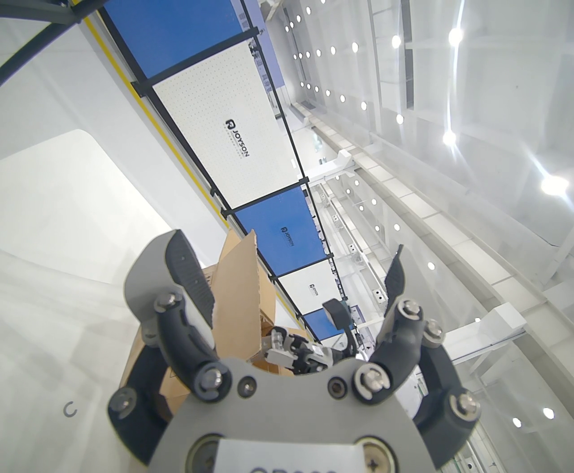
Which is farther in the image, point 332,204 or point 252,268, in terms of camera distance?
point 332,204

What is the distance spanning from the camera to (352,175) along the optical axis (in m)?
7.50

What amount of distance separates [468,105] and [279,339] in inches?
192.34

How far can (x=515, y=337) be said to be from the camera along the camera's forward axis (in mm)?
4291

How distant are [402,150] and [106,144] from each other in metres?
6.16

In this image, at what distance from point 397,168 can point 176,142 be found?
5.85 m

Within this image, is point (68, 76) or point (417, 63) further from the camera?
point (417, 63)

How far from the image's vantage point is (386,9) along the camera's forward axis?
3753 mm

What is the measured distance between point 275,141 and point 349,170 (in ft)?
17.90

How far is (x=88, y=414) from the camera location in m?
0.26

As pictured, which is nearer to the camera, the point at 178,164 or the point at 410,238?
the point at 178,164

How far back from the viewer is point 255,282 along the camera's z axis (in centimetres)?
32.1

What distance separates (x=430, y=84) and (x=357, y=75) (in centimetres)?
237.2

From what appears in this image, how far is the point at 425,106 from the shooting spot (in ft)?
13.89

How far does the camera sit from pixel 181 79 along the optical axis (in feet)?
6.22

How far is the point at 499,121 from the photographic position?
3029mm

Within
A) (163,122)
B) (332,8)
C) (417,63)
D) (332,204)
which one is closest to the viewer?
(163,122)

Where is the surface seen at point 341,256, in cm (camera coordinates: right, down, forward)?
(164.1, 66.7, 711.6)

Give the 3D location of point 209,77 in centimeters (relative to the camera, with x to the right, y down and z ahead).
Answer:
(-76.6, -148.6, 192.2)

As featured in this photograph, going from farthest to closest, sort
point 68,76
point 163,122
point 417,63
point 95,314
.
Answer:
point 417,63 > point 163,122 > point 68,76 > point 95,314

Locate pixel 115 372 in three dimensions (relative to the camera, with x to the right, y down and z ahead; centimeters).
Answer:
(-28.2, 21.8, 32.1)

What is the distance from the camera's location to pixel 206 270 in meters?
0.44

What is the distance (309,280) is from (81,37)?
159.06 inches
